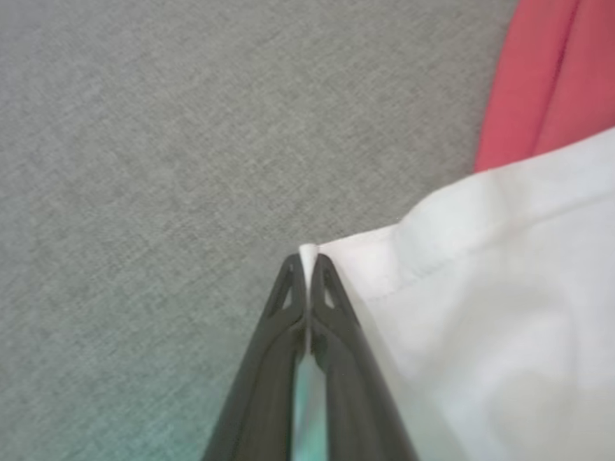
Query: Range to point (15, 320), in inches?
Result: 3.8 in
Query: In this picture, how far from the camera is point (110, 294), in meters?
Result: 0.100 m
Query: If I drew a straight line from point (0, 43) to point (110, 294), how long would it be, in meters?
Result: 0.130 m
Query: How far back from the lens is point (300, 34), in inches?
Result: 5.4 in
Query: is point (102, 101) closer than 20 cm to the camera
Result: Yep
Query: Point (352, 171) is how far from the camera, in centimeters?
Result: 11.4 cm
